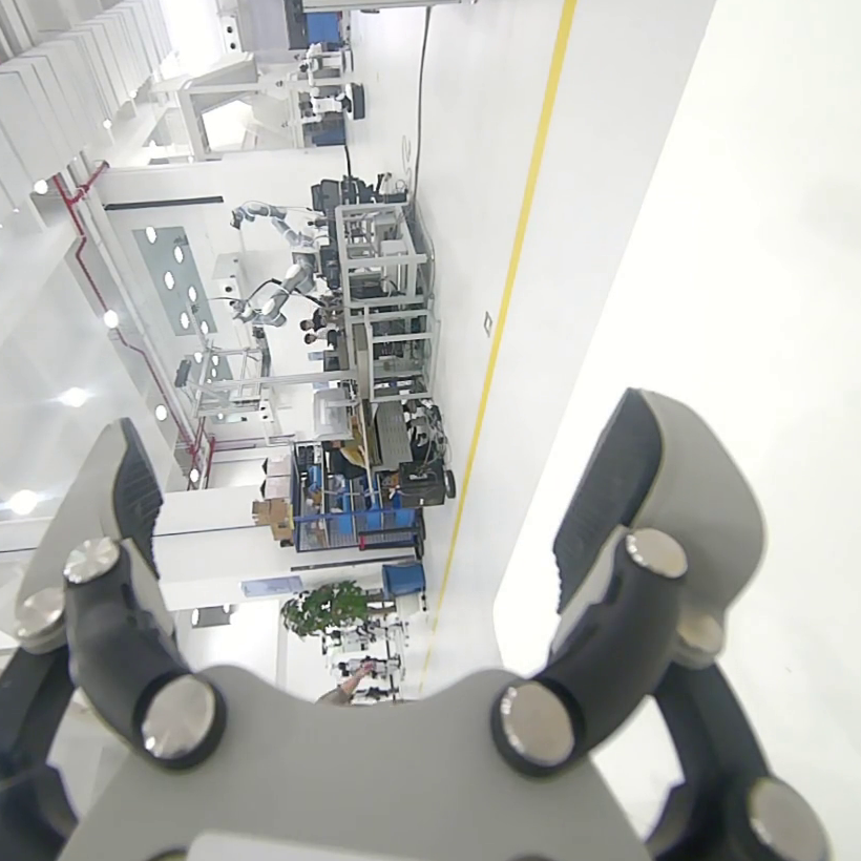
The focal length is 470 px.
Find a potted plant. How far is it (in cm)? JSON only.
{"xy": [338, 603], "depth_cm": 558.1}
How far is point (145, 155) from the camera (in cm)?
640.7
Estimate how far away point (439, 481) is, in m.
4.188
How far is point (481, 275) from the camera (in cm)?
282.7
